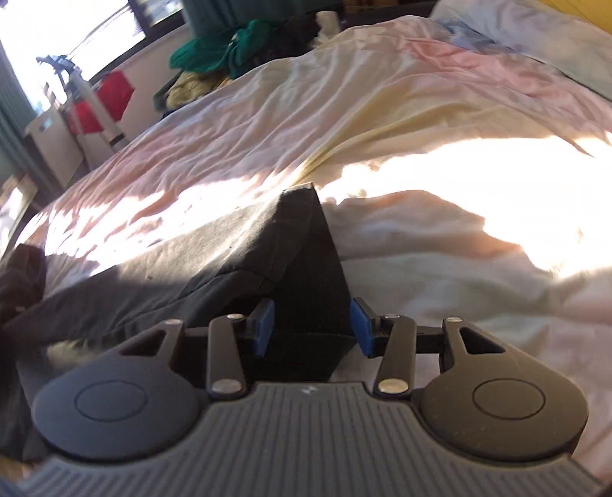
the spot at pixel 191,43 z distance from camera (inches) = 43.2
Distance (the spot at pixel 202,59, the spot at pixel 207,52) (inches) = 1.7
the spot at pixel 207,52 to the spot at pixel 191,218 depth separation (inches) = 31.0
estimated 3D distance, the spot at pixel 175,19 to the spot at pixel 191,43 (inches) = 13.0
